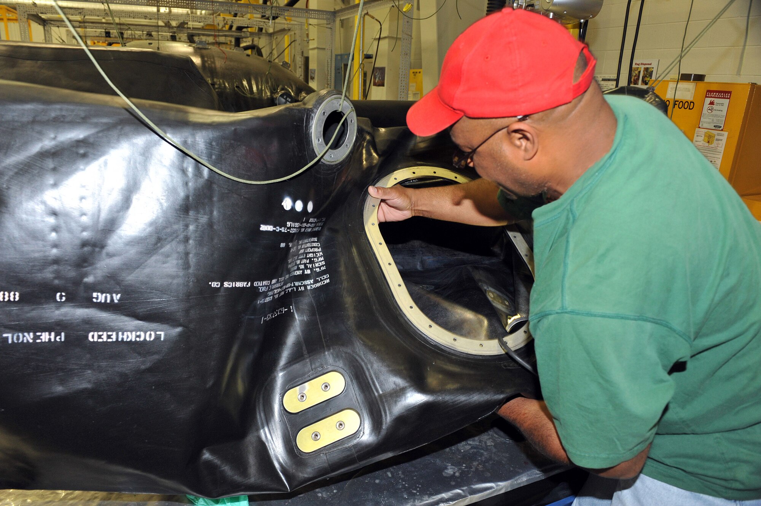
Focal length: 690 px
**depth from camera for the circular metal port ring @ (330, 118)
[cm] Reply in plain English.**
Maybe 113.3cm.

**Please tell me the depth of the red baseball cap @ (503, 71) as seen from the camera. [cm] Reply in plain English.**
85.5cm, roughly.

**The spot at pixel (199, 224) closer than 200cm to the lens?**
yes

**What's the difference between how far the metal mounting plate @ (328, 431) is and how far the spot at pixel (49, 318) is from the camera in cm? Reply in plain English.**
19.4cm behind.

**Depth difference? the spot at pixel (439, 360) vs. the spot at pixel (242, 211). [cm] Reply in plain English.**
It's 20.2cm farther away.

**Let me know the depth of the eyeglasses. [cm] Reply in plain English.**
94.2cm or so.

